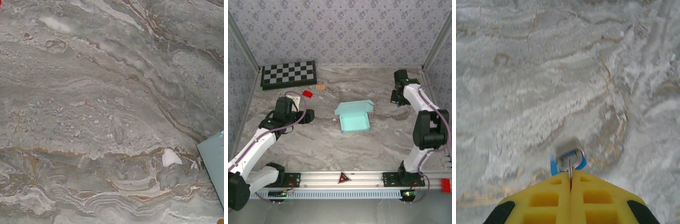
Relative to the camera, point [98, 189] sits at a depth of 9.9 inches.
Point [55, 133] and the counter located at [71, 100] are 1.5 inches apart.
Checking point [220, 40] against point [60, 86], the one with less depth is point [60, 86].
